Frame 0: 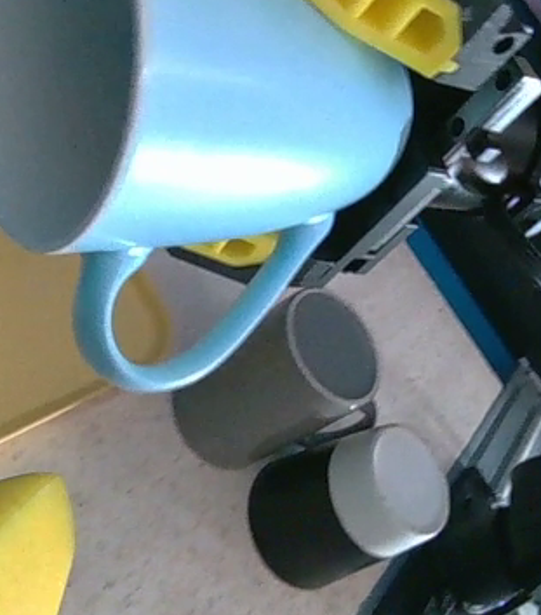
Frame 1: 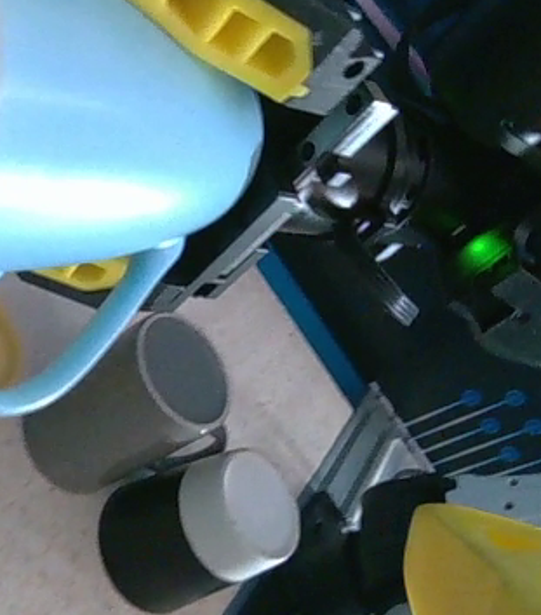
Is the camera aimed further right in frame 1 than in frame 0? yes
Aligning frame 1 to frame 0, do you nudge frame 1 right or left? right
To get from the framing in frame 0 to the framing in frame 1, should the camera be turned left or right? right
